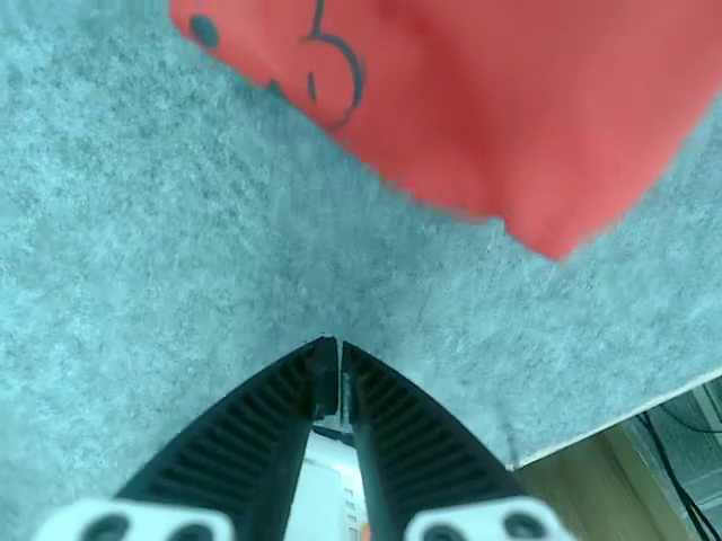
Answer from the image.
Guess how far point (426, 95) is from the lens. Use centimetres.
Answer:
14.1 centimeters
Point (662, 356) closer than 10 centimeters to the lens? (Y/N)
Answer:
N
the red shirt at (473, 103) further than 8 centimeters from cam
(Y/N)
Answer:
Y
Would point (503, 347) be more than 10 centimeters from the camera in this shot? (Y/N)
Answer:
Y
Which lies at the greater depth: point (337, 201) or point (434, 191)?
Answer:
Point (337, 201)
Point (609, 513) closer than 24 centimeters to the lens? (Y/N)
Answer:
N
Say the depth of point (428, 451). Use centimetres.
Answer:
9.4 centimeters
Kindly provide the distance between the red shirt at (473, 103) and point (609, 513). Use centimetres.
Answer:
32.5 centimeters
